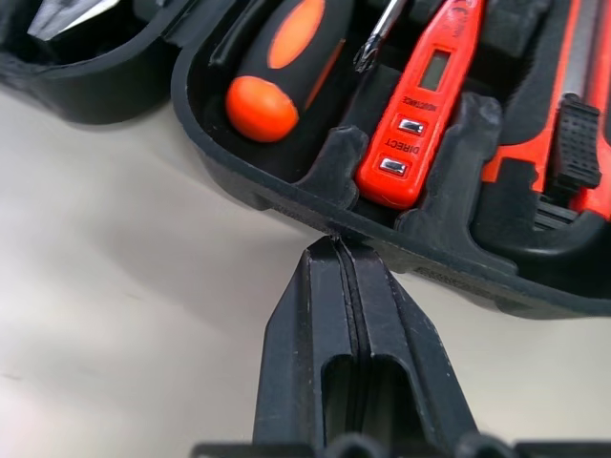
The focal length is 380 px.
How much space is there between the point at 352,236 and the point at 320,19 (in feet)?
0.218

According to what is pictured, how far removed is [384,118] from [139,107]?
74 millimetres

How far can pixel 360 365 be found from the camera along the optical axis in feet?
0.196

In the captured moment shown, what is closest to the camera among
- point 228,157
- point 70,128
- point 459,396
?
point 459,396

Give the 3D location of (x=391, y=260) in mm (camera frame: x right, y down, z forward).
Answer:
(22, 8, 97)

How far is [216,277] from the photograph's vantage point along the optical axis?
106 mm

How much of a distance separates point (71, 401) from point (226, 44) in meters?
0.104

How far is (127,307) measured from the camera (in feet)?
0.337

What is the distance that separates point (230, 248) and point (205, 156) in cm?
2.9

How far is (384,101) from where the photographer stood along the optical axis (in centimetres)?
11.5

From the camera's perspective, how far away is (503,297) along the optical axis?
97mm

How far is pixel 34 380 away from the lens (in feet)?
0.314

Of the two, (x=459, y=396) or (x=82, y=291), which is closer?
(x=459, y=396)

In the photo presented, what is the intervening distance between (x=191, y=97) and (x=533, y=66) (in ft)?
0.347

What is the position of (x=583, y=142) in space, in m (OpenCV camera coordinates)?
(0.082, -0.026, 0.110)

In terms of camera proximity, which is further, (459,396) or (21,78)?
(21,78)

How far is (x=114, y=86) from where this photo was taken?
0.105 meters

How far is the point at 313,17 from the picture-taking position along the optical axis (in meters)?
0.110

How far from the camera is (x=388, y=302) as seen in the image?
6.8 centimetres

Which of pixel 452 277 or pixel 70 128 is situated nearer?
pixel 452 277

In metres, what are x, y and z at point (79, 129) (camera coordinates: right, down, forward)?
(-0.070, -0.031, 0.117)

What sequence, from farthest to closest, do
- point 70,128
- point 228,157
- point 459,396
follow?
point 70,128, point 228,157, point 459,396

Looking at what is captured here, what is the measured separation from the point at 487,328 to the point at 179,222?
3.74 inches
